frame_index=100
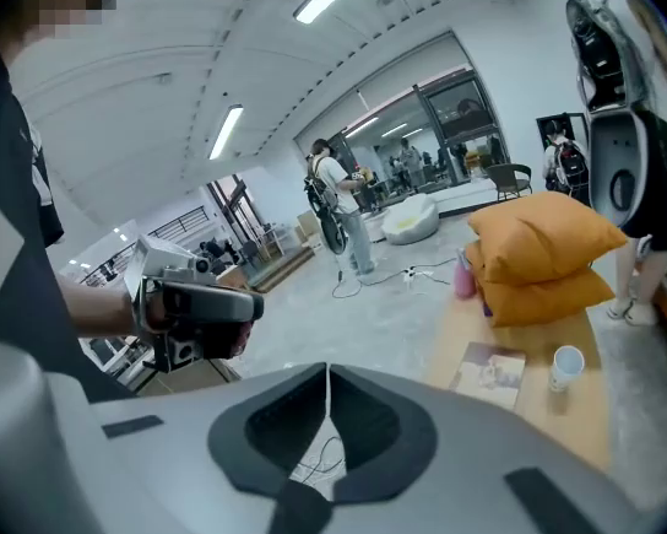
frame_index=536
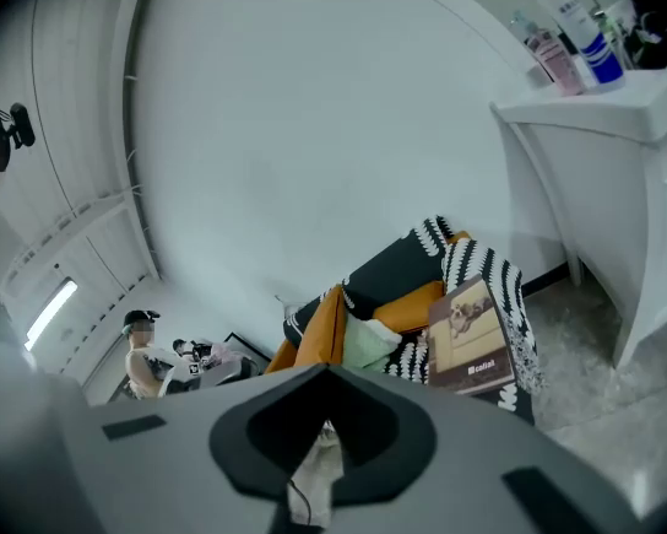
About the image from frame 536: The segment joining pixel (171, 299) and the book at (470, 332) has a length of 3.813 metres.
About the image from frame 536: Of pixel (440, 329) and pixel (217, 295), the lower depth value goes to pixel (440, 329).
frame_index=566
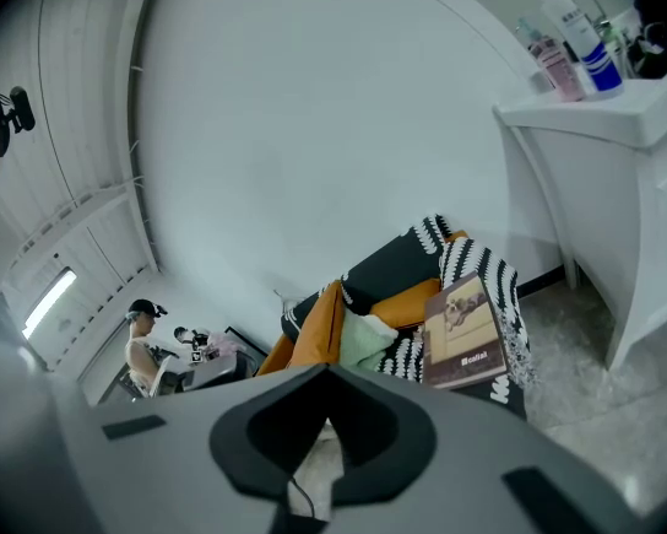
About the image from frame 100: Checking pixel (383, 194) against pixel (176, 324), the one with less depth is pixel (176, 324).
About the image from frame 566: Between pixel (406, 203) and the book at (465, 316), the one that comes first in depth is the book at (465, 316).
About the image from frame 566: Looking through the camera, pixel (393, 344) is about 0.691 metres away.
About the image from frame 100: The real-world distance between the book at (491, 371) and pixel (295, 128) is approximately 4.404 metres.
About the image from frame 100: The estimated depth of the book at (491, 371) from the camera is 0.330 metres.
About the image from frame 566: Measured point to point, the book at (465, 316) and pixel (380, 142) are 0.598 metres apart.
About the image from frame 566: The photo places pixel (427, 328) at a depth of 0.387 metres.
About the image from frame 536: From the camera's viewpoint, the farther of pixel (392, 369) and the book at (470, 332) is pixel (392, 369).
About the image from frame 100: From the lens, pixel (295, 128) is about 3.279 metres away.
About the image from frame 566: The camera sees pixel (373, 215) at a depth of 0.758 metres.
